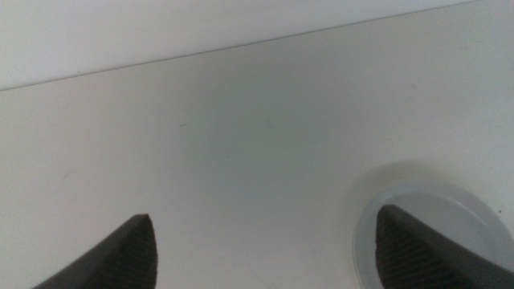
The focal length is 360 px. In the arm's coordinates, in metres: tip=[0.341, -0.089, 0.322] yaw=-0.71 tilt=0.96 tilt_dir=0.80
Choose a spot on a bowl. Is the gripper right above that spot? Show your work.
Bowl: pixel (458, 213)
Spot straight below the gripper: below the picture
Error right in the picture ≈ 0.258 m
Error up in the picture ≈ 0.124 m
Picture right, in the arm's axes = (cos(yaw), sin(yaw)) = (cos(-0.71), sin(-0.71)) = (0.758, -0.652)
Picture up, in the arm's axes = (-sin(yaw), cos(yaw)) = (0.652, 0.758)
Move = error right × picture right + error up × picture up = 0.258 × (0.758, -0.652) + 0.124 × (0.652, 0.758) = (0.276, -0.074) m
Goal = tip + move = (0.341, -0.089) + (0.276, -0.074) = (0.617, -0.163) m
Length of the move = √(0.276² + (-0.074)²) = 0.286 m
Lined up (within 0.02 m)? 0.286 ≥ 0.02, so no
